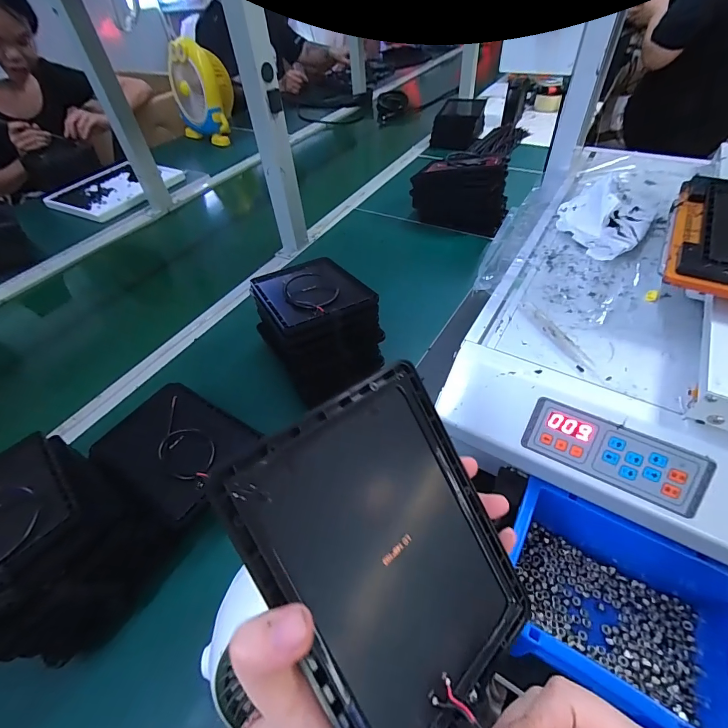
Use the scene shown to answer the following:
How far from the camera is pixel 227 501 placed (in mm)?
140

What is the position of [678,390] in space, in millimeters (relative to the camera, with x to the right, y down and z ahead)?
(240, 20, 287)

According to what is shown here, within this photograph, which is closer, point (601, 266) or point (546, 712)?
point (546, 712)

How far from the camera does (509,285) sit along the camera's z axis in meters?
0.390

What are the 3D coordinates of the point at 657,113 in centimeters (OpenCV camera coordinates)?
(138.9, -118.6, 177.6)

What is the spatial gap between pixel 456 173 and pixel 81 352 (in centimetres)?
110.6

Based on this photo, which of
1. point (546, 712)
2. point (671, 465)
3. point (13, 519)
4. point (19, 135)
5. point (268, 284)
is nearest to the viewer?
point (546, 712)

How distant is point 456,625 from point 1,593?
315mm

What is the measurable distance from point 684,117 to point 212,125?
209.4cm

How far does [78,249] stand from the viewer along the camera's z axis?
2.874ft

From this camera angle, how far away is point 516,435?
304 mm

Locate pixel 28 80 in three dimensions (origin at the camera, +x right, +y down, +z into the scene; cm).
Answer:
(-101.1, -85.3, 113.2)

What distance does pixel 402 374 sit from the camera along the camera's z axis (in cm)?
20.0

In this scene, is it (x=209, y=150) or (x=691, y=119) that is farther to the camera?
(x=691, y=119)

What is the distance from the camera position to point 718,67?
1.609 metres

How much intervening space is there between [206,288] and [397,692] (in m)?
1.365

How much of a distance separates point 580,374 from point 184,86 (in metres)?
1.565

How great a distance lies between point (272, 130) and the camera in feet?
2.062

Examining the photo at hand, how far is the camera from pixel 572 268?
15.89 inches

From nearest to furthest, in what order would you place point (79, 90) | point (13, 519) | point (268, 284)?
point (13, 519) → point (268, 284) → point (79, 90)

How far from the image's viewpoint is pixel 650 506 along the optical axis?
26.7 centimetres

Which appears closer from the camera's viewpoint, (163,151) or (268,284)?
(268,284)

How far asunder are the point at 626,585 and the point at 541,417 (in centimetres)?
17.7
